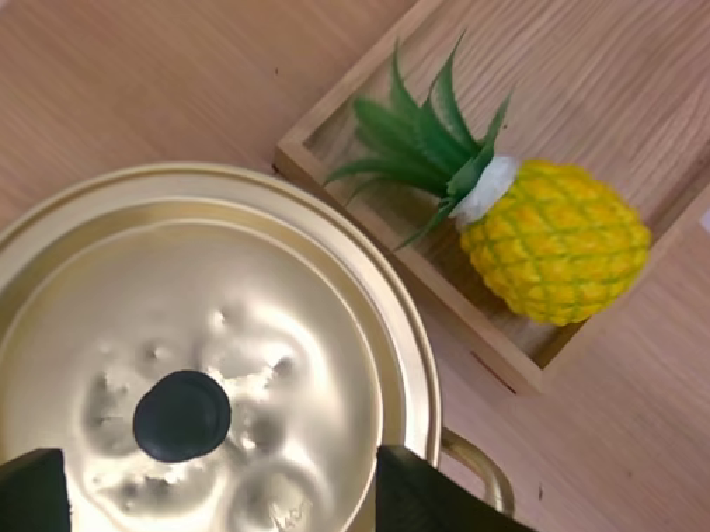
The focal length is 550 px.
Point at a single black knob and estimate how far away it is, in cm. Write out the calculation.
Pixel: (184, 417)
Endpoints: (170, 374), (191, 459)
Size in the image = √((191 - 170)² + (459 - 374)²) = 88 px
Physical size ≈ 2.6 cm
Depth = focal length × physical size / size in the image = 550 × 2.6 / 88 = 16.2 cm
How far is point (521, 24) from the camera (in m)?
0.26
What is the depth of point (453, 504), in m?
0.09
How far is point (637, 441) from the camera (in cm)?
26.2
